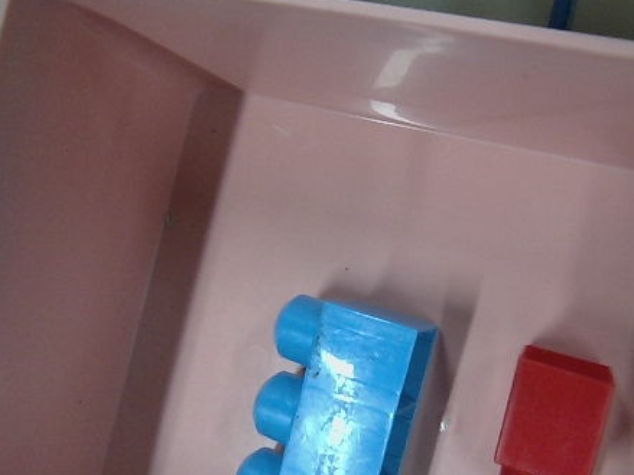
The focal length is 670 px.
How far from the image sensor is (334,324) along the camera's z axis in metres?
0.245

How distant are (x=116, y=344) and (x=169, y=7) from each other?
159mm

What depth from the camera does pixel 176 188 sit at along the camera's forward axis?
0.318 metres

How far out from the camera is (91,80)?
266 mm

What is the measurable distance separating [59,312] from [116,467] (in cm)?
8.7

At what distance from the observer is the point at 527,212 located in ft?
0.840

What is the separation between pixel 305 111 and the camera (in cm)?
29.5

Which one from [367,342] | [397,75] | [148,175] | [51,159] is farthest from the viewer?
[148,175]

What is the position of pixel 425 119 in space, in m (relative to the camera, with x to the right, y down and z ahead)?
(0.042, -0.046, 0.261)

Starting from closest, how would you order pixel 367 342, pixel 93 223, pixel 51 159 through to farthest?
pixel 367 342
pixel 51 159
pixel 93 223

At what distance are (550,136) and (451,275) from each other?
0.067m

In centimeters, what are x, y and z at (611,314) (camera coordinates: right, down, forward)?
(10.9, 2.8, 24.2)

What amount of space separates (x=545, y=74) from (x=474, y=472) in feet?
0.516

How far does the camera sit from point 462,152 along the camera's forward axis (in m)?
0.267

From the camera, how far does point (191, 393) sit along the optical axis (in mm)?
307

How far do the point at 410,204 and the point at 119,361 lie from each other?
153mm

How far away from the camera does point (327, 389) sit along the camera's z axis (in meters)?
0.244

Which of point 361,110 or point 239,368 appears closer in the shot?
point 361,110

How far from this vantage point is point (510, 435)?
221 mm

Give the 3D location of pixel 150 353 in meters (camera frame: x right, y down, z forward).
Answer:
(-0.077, 0.054, 0.316)

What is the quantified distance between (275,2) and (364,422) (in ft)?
0.467

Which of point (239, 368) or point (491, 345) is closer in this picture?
point (491, 345)

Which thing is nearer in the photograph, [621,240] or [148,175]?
[621,240]
